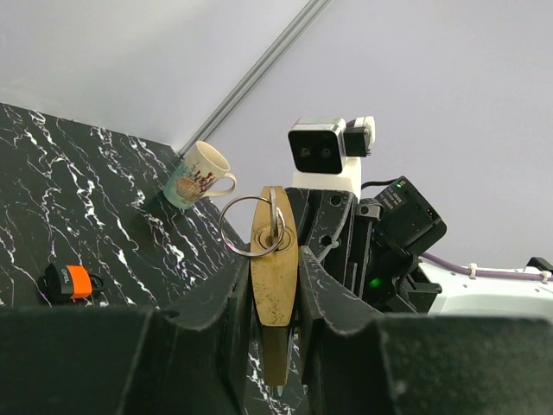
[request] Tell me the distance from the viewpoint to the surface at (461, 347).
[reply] approx. 3.2 centimeters
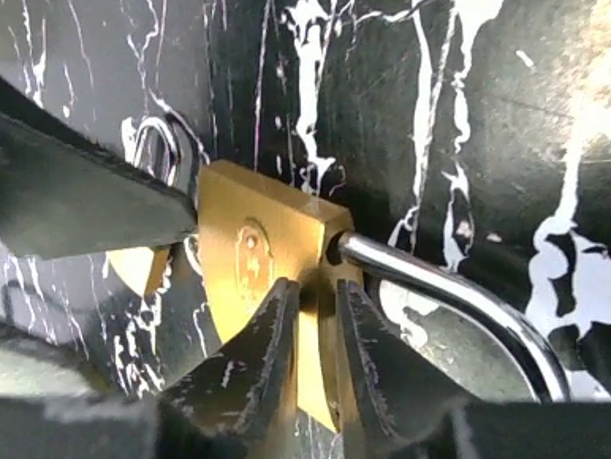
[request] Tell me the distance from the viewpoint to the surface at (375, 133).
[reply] approx. 14.1 centimeters
